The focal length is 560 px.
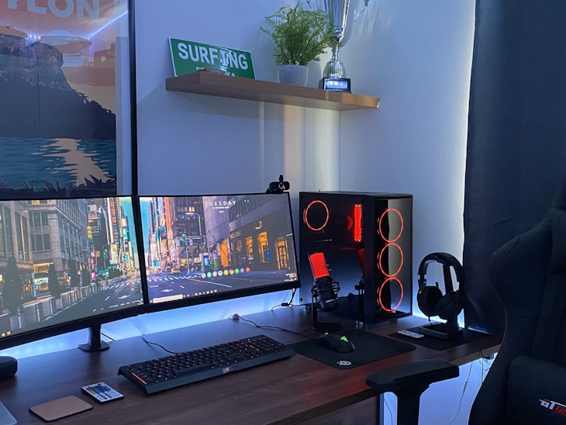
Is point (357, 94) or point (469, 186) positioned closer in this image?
point (469, 186)

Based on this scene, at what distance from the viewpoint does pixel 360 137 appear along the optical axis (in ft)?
7.80

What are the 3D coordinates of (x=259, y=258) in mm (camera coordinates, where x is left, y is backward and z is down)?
(79, -1912, 157)

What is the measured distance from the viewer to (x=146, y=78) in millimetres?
1888

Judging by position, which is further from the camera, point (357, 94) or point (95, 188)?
point (357, 94)

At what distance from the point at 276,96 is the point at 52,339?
3.63 feet

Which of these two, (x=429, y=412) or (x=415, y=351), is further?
(x=429, y=412)

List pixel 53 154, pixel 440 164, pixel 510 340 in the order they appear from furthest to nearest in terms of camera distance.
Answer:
1. pixel 440 164
2. pixel 53 154
3. pixel 510 340

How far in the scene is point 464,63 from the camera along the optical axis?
196 centimetres

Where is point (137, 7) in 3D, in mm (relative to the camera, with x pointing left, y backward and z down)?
(482, -1856, -682)

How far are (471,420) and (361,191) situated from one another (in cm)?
108

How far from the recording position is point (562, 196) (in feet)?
4.37

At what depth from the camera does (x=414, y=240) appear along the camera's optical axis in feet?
7.12

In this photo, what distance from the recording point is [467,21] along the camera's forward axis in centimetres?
195

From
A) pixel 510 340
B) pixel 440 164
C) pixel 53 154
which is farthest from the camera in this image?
pixel 440 164

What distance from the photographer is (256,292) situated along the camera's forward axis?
188 centimetres

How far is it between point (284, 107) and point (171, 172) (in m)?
0.58

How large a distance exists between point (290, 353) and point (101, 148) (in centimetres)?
87

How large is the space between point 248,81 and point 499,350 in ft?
3.73

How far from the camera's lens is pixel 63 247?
1472 millimetres

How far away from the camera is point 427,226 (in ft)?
6.94

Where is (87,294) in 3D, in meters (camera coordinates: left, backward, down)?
(0.52, -1.52, 0.22)

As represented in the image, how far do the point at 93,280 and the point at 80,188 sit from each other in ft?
1.18
